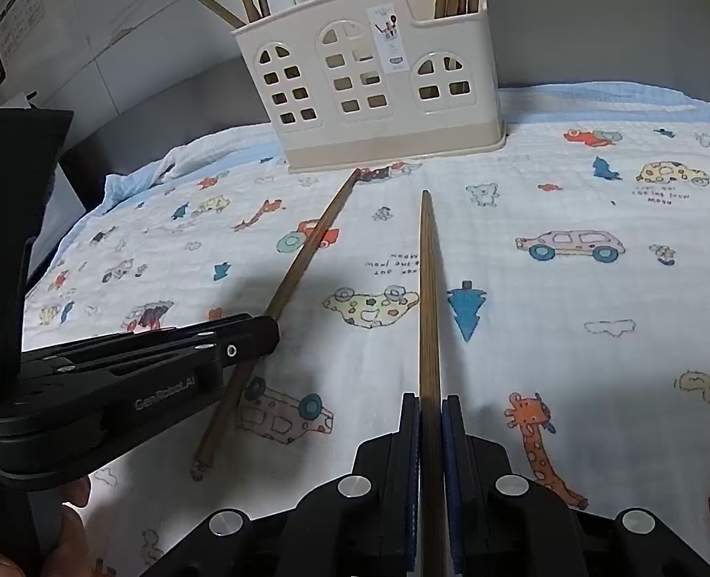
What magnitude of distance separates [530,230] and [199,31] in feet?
1.505

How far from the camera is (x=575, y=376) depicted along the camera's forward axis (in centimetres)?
13.7

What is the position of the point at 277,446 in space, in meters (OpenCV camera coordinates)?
(-0.034, 0.064, 0.160)

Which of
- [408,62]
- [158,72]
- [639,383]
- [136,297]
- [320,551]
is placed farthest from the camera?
[158,72]

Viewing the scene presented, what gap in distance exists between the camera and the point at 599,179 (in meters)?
0.222

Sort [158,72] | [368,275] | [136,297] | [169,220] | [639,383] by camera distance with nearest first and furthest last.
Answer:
[639,383], [368,275], [136,297], [169,220], [158,72]

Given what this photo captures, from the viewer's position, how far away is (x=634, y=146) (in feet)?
0.785

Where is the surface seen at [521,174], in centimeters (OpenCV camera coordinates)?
(10.8, -7.7, 24.9)

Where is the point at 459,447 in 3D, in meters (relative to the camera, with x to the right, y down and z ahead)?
(0.023, 0.036, 0.086)

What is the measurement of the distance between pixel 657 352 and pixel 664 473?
52mm

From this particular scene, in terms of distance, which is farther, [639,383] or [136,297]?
[136,297]

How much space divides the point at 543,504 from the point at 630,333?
0.114 m

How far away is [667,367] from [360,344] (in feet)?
0.435

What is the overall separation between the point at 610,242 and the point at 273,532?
7.76 inches

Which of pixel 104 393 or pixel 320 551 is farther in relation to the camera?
pixel 104 393

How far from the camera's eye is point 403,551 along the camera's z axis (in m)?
0.059

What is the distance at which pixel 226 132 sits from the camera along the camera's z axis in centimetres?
45.6

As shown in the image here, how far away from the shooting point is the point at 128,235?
0.410 m

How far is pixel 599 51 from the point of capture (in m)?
0.299

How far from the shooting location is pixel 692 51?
0.256 meters

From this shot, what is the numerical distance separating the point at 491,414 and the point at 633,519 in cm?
8.8

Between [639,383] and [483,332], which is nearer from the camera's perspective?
[639,383]

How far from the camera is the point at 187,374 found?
0.117 metres
